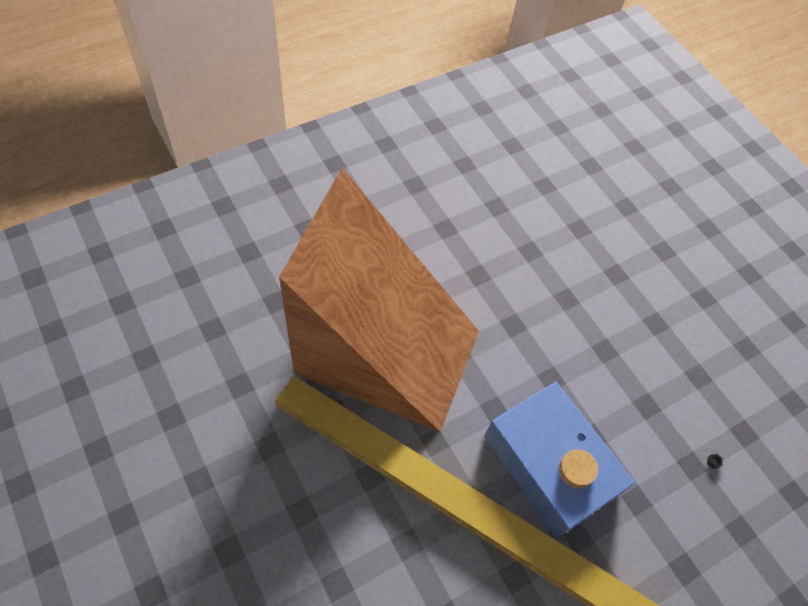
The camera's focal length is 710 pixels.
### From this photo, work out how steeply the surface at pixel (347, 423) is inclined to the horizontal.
Roughly 0°

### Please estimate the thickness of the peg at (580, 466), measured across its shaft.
Roughly 2.5 centimetres

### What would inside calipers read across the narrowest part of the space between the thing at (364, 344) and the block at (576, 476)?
Roughly 3.1 centimetres

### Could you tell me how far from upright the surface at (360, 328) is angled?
Roughly 40°

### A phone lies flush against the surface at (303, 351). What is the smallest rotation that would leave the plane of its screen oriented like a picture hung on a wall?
Roughly 0°

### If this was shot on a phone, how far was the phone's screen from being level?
Roughly 30°

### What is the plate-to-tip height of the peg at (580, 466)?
Roughly 0.9 centimetres

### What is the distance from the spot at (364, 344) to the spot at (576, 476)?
Roughly 16.7 centimetres

